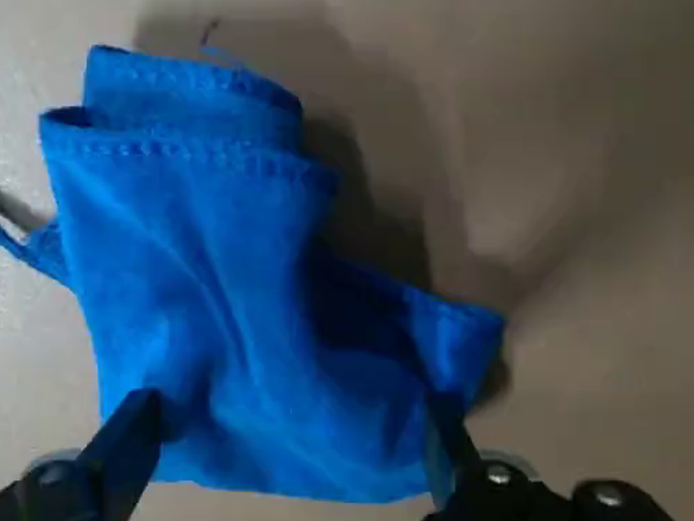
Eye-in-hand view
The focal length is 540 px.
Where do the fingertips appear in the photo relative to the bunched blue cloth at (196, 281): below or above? below
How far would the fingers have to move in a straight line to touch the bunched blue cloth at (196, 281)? 0.052 meters
